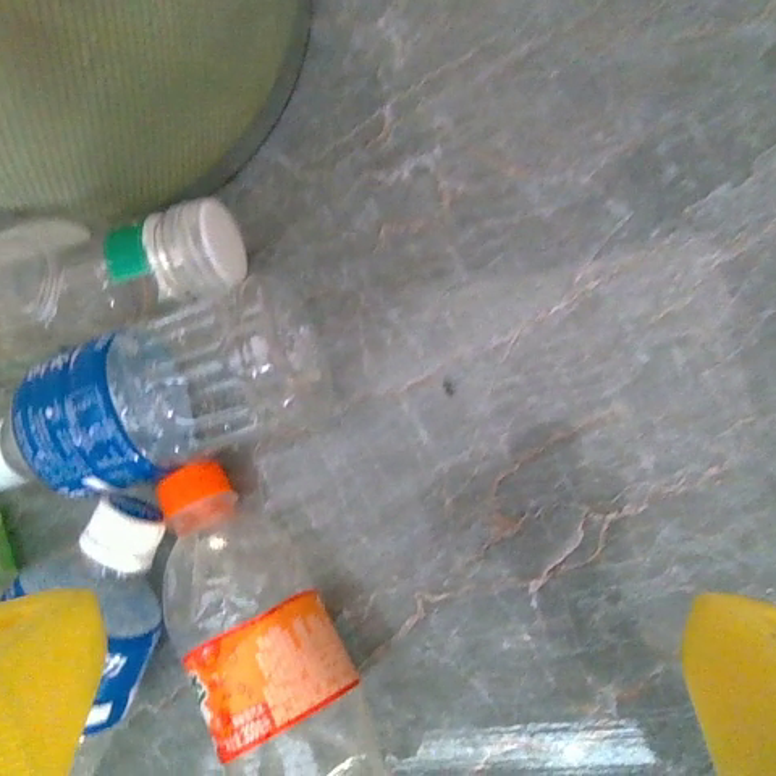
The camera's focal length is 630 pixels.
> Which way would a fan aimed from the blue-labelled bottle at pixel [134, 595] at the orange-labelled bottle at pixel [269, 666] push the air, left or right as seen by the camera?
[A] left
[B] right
[B]
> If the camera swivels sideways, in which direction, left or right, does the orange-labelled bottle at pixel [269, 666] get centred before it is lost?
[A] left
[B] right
[A]
